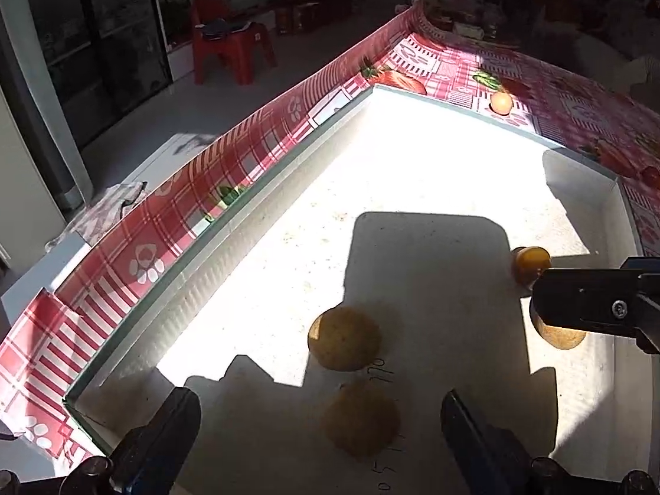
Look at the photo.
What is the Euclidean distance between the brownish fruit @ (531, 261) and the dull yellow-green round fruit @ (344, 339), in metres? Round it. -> Approx. 0.10 metres
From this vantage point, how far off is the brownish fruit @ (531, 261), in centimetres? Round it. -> Approx. 16 centimetres
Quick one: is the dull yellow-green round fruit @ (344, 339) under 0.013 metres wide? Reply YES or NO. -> NO
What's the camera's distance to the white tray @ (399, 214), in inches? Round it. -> Approx. 8 inches
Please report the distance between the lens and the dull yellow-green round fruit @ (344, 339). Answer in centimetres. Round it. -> Approx. 13 centimetres
